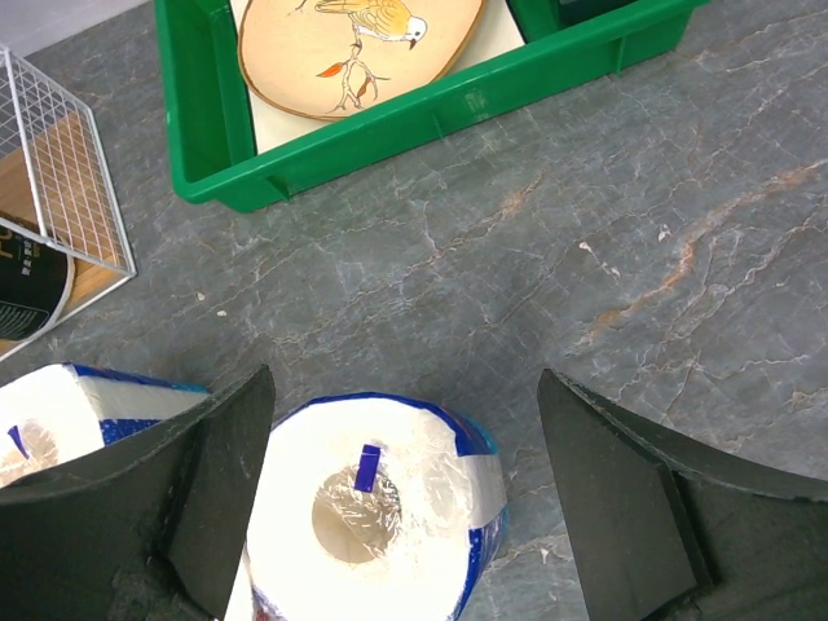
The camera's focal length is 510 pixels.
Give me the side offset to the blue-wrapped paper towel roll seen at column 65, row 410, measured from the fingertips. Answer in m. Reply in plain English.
Laterally, the blue-wrapped paper towel roll seen at column 65, row 410 lies away from the gripper tips by 0.177 meters left.

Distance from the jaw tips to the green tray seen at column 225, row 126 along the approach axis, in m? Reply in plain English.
Projected onto the approach axis, the distance from the fingertips to the green tray seen at column 225, row 126 comes to 0.314 meters.

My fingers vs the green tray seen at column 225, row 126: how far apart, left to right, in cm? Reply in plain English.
The left/right displacement of the green tray seen at column 225, row 126 relative to the tool tip is 15.2 centimeters left.

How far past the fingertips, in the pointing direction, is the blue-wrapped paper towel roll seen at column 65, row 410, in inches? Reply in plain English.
The blue-wrapped paper towel roll seen at column 65, row 410 lies ahead of the gripper tips, along the gripper axis, by 1.9 inches.

